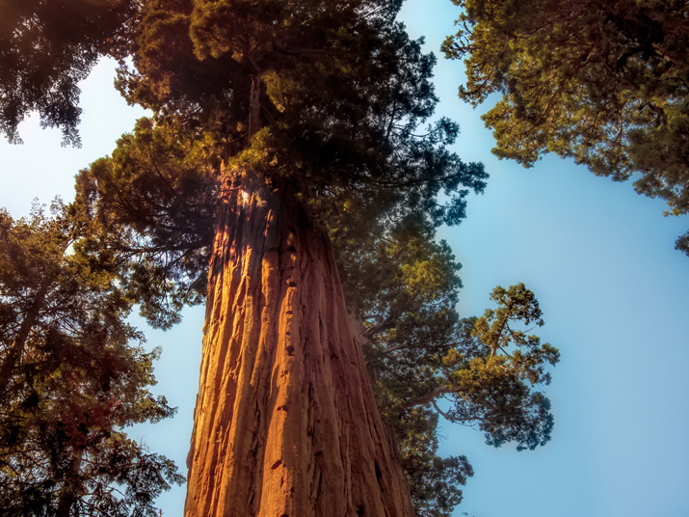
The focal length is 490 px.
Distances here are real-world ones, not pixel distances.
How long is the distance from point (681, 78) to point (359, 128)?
16.6ft

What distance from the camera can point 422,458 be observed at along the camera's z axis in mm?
12469

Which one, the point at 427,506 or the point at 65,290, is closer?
the point at 65,290

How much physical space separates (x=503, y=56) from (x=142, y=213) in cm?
767

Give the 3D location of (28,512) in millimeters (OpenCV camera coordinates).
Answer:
(-4443, 3594, 6100)

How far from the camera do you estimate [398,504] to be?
3687 millimetres

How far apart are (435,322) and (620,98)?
19.7 feet

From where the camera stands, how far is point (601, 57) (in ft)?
33.0

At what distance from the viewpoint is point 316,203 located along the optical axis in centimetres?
689

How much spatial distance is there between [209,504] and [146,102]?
8.49 m

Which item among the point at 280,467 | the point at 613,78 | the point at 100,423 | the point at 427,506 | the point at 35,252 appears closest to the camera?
the point at 280,467

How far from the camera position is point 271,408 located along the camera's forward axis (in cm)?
379

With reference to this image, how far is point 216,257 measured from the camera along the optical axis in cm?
611

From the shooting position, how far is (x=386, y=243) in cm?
1099

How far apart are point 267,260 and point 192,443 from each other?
2.21 meters

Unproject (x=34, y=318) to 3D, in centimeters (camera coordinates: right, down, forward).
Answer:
(-556, 108, 788)

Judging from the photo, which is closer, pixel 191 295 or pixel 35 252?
pixel 35 252

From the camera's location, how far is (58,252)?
8.90 m

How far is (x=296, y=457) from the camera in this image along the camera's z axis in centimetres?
336

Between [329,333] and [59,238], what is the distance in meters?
7.28

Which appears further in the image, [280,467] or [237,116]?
[237,116]

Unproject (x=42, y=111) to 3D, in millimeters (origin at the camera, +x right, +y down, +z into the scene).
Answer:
(-5914, -2895, 8753)

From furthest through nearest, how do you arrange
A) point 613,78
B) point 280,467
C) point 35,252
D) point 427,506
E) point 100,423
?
point 427,506, point 613,78, point 35,252, point 100,423, point 280,467
